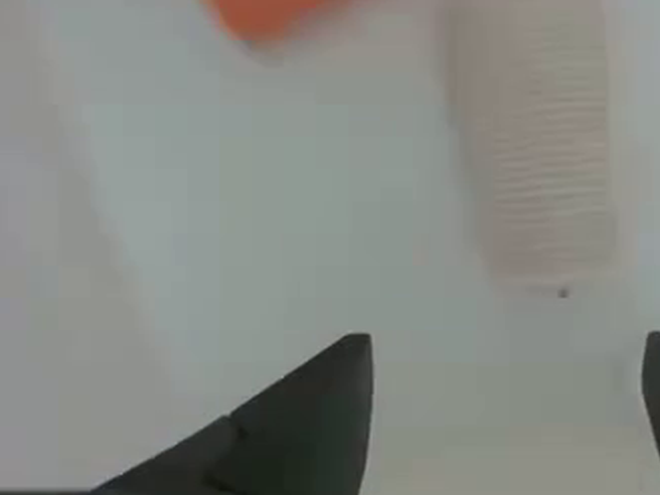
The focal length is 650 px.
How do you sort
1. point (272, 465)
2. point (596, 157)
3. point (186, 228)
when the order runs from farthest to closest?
point (186, 228)
point (596, 157)
point (272, 465)

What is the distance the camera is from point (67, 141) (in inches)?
11.27

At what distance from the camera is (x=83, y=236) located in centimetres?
29.2

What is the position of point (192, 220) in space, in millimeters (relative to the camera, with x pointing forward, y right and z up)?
(277, -54, 11)

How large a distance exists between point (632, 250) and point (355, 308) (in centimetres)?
11.4

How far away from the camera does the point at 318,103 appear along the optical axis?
0.259 meters

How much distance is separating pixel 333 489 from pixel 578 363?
0.652 feet

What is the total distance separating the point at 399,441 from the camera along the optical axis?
27.5cm

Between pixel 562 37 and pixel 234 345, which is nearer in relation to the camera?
pixel 562 37

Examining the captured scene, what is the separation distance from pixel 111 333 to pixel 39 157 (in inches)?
3.06

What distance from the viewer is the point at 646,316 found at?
0.245 metres

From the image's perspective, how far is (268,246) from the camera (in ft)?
0.891

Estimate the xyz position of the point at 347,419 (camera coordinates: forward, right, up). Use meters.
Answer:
(0.087, 0.003, -0.023)

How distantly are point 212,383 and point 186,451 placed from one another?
224 mm

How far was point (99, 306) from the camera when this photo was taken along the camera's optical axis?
0.296 metres

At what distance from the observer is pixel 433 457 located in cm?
27.2

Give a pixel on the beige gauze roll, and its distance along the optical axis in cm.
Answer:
(536, 119), 21.4 cm

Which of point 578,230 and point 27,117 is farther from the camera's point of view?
point 27,117
